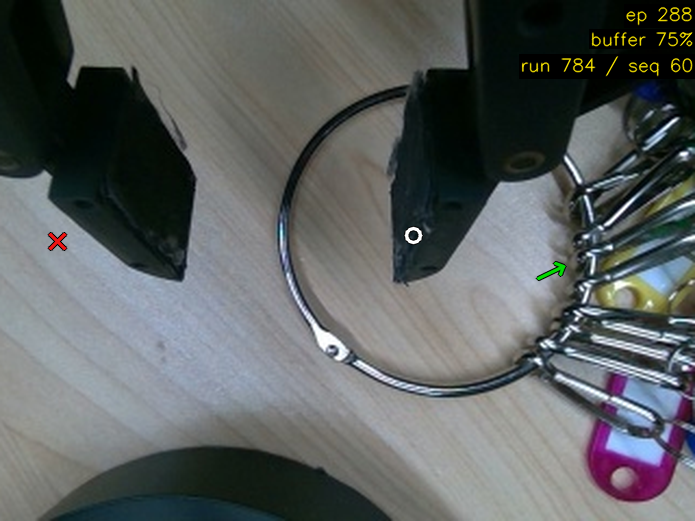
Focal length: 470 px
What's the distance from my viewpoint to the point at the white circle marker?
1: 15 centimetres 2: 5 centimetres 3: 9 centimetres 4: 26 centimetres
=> 3
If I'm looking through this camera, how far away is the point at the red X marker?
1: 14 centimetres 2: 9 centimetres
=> 1
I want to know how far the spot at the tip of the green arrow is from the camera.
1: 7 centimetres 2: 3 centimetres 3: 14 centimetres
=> 3
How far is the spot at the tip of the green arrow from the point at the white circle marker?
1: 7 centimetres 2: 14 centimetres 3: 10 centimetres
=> 1
